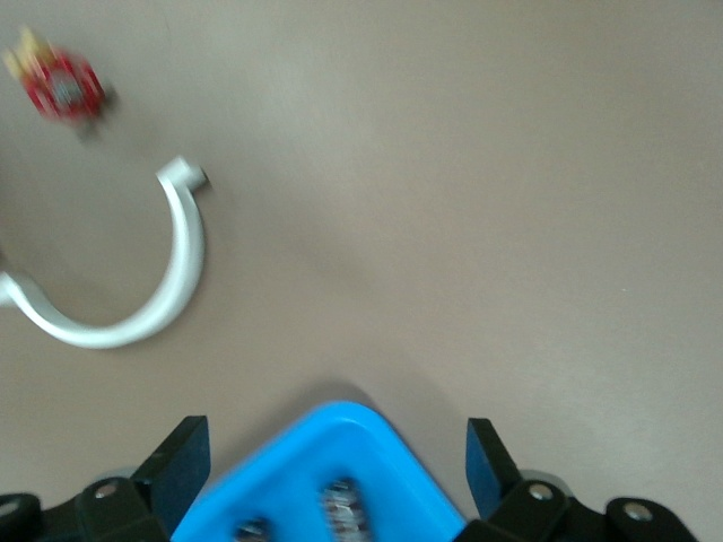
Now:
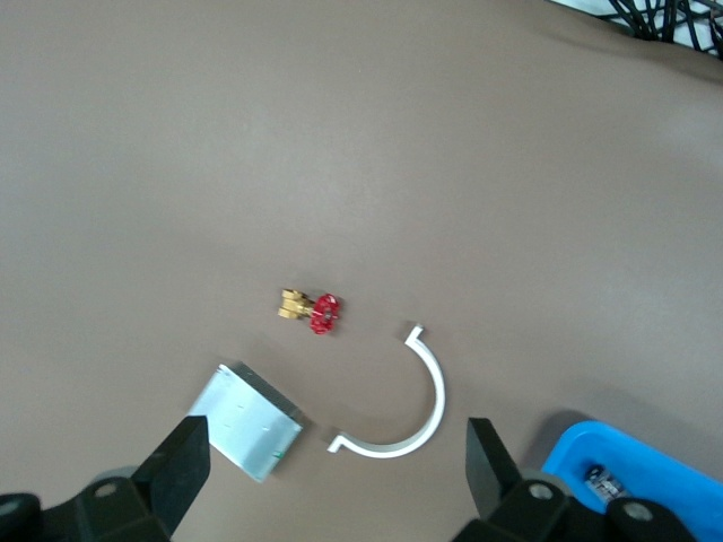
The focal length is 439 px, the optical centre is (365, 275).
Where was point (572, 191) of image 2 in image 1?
[497, 67]
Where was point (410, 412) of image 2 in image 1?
[136, 293]
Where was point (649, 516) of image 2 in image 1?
on the gripper
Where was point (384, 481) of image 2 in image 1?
[60, 377]
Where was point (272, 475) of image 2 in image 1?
out of view
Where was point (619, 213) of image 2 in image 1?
[548, 128]
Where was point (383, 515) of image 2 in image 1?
[38, 425]
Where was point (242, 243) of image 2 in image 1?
out of view
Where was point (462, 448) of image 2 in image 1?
[183, 376]
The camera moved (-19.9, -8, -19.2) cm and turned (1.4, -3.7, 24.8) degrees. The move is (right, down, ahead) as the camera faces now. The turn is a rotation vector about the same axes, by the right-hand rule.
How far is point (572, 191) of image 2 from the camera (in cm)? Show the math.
Match in image 1: (497, 67)
Lens distortion: small
Without the rotation = (497, 67) rotated by (-1.4, 3.7, -24.8) degrees = (427, 35)
Shift in y = 35 - 191 = -156 px
Pixels from centre = 35 - 275 = -240 px
Depth = (focal length · move down - pixels from centre · move ahead) / shift = (439 · (-8) - (-240) · (-19.2)) / (-156) = (-3512 - 4608) / (-156) = -8120 / (-156) = 52.1 cm
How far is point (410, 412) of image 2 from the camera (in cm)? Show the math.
Match in image 1: (136, 293)
Lens distortion: small
Without the rotation = (136, 293) rotated by (-1.4, 3.7, -24.8) degrees = (199, 389)
Shift in x = 199 - 410 = -211 px
Pixels from centre = 199 - 365 = -166 px
Depth = (focal length · move right - pixels from centre · move ahead) / shift = (439 · (-19.9) - (-166) · (-19.2)) / (-211) = (-8736.1 - 3187.2) / (-211) = -11923.3 / (-211) = 56.5 cm
